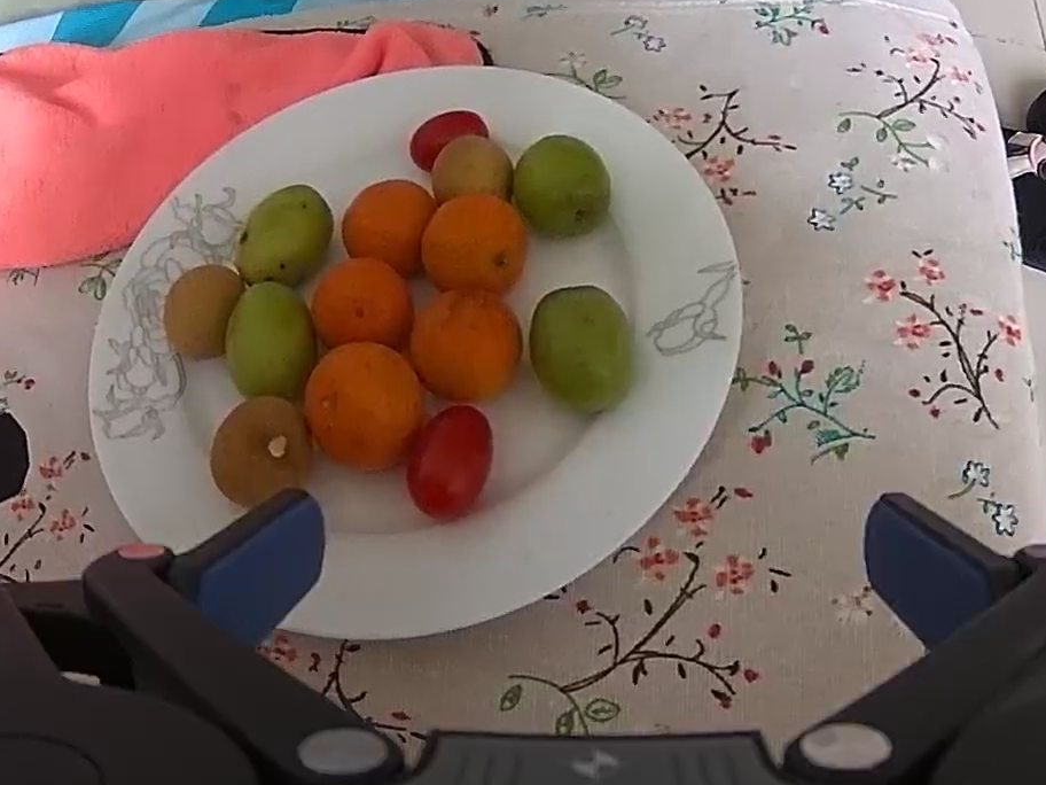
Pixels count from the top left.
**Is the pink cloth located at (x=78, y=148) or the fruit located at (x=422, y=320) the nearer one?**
fruit

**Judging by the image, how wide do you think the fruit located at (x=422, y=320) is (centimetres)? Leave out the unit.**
2.9

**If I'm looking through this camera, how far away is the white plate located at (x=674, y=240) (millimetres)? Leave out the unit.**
259

